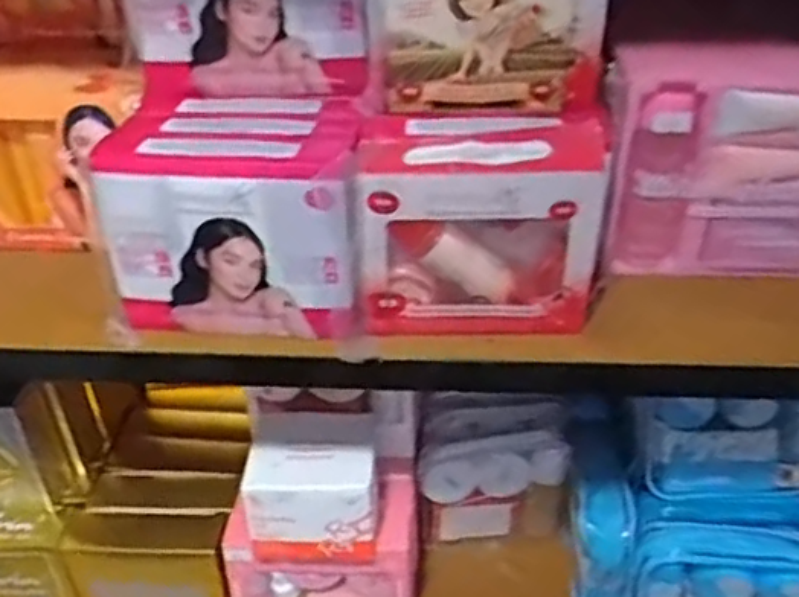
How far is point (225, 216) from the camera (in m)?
0.462
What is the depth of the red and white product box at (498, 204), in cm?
49.4
